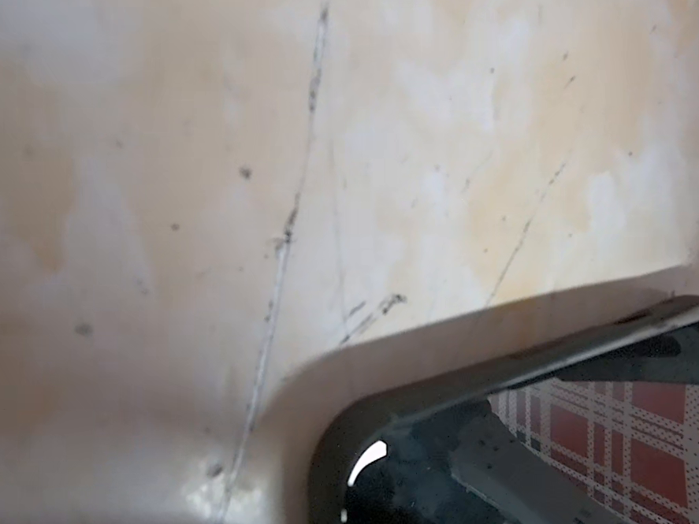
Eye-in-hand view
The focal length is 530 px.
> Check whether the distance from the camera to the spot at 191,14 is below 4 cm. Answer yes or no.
No
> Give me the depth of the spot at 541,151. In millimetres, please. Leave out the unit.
117
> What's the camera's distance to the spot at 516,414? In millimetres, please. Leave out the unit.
109
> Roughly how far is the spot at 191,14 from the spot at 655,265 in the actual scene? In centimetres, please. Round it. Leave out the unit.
14
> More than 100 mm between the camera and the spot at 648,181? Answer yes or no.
Yes
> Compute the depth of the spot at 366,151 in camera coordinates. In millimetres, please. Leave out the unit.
91
